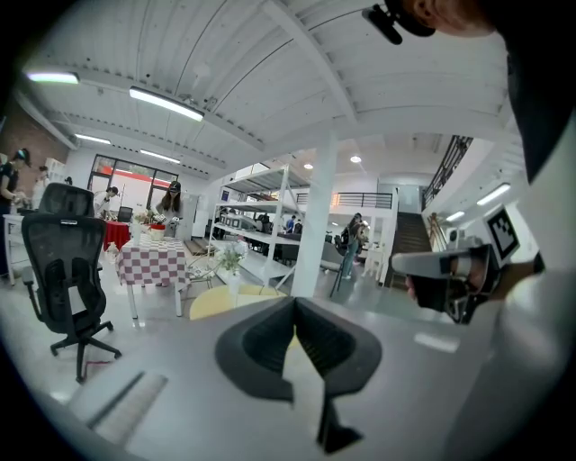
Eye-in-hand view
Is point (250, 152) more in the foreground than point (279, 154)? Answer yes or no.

No.

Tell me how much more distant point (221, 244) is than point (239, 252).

5.8 ft.

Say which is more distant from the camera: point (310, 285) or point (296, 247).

Point (296, 247).

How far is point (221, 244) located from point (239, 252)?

6.8 ft.

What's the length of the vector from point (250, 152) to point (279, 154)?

3.3 ft.

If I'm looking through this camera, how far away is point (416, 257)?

0.4 ft.

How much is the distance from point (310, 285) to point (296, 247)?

2.1 ft.

